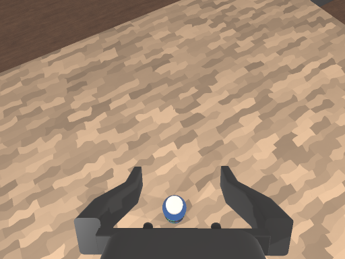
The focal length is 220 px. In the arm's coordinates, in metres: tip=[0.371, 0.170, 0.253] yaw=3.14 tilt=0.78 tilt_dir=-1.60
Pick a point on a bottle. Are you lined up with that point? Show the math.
Bottle: at (174, 208)
Where the gripper would land if it went straight down: (178, 211)
Error right in the image ≈ -0.007 m
Error up in the image ≈ 0.004 m
Image right, in the arm's axes = (cos(yaw), sin(yaw)) = (cos(3.14), sin(3.14)) = (-1.000, 0.002)
Image up, in the arm's axes = (-sin(yaw), cos(yaw)) = (-0.002, -1.000)
Move = error right × image right + error up × image up = -0.007 × (-1.000, 0.002) + 0.004 × (-0.002, -1.000) = (0.007, -0.004) m
New position = tip + move = (0.371, 0.170) + (0.007, -0.004) = (0.378, 0.166) m
Length of the move = √(0.007² + (-0.004)²) = 0.008 m
Lined up (within 0.02 m)? 0.008 < 0.02, so yes
